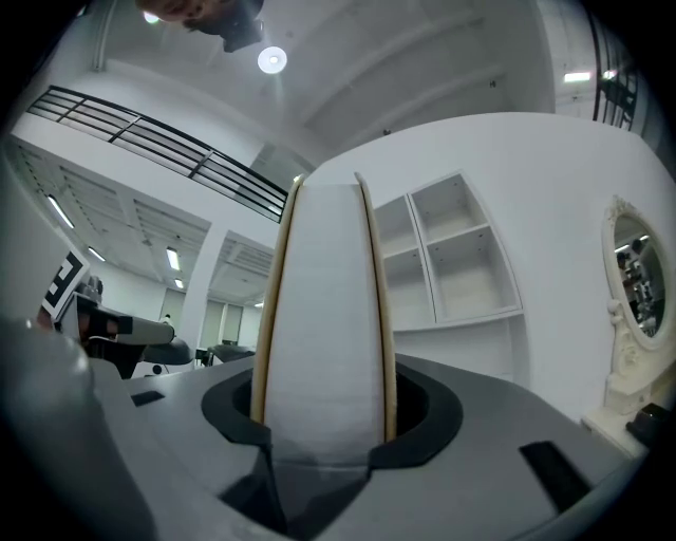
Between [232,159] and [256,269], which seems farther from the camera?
[256,269]

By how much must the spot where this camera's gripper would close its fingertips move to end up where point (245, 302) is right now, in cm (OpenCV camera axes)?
(-339.5, 115.4, 528.3)

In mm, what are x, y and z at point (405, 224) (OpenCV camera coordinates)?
(420, -283, 924)

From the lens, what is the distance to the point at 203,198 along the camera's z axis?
1.53 metres

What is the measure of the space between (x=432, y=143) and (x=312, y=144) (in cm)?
330.4

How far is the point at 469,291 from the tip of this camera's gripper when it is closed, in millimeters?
808

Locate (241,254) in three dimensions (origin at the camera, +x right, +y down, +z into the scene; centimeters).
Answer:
(-163.5, -27.5, 247.7)

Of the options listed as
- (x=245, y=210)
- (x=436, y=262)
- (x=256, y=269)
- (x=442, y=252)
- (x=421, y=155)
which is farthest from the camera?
(x=256, y=269)

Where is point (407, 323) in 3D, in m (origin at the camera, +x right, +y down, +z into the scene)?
(0.362, 0.278, 0.765)

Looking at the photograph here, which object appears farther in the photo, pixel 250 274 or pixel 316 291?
pixel 250 274

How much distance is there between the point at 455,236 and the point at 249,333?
6.94 m

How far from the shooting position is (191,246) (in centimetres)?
212.2

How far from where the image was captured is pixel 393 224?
937mm

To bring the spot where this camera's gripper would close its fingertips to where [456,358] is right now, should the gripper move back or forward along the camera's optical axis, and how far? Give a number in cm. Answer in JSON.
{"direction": "forward", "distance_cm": 45.5}

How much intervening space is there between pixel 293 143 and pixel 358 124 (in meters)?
1.54

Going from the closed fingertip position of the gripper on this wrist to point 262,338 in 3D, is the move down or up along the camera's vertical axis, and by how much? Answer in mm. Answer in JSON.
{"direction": "up", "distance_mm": 25}

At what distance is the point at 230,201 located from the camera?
5.870 feet

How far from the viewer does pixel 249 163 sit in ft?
7.68

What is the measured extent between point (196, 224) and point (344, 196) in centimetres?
236.9

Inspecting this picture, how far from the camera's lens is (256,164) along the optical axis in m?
2.83

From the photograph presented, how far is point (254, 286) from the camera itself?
405.7cm

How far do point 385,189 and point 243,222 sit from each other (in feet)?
5.76

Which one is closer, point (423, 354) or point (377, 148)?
point (423, 354)

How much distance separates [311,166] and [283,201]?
135.9cm

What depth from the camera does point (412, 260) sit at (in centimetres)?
72.4

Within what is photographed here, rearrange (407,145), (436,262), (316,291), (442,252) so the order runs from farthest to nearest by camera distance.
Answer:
(407,145) → (436,262) → (442,252) → (316,291)

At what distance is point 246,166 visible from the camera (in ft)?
7.47
